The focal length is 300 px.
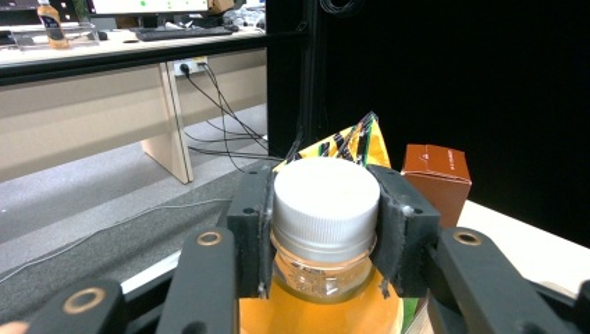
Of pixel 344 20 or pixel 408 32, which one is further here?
pixel 344 20

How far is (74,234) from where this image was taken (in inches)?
52.59

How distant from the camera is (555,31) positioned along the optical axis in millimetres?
806

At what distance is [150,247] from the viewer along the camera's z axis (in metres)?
1.299

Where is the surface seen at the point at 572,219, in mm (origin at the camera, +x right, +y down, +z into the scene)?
(868, 162, 937)

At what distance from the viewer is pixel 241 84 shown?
1.671 metres

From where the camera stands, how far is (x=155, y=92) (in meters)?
1.376

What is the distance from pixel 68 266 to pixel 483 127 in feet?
5.356

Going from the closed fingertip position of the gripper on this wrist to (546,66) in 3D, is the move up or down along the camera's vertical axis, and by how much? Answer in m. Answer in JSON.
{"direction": "up", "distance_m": 0.293}

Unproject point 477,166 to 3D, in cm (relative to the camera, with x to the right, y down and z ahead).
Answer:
(64.9, -0.3, 106.5)

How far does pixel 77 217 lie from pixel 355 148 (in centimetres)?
160.2

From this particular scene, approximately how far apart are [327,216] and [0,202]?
2077 mm

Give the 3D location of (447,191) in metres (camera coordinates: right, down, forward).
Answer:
(0.117, 0.018, 0.231)

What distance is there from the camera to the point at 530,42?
849 millimetres

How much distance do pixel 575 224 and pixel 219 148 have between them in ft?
5.876

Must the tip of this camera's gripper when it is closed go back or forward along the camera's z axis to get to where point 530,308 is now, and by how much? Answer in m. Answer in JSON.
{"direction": "back", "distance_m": 0.068}

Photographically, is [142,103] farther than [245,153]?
No

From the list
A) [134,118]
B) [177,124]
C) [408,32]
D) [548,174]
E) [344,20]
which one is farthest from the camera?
[177,124]

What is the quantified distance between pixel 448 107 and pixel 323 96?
0.544 meters

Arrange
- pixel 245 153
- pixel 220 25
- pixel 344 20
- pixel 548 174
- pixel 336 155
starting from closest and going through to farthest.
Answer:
pixel 336 155, pixel 548 174, pixel 344 20, pixel 220 25, pixel 245 153

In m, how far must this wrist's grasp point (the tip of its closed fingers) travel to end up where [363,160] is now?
0.181

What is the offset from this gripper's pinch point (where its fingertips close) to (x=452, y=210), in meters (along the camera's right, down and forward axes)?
(0.115, 0.027, 0.124)

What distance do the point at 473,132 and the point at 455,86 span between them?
17.0 centimetres

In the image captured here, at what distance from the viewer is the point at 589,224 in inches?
36.07

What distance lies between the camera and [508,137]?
3.175 feet

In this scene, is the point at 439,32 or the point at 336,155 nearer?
the point at 336,155

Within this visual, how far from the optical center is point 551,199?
3.127 feet
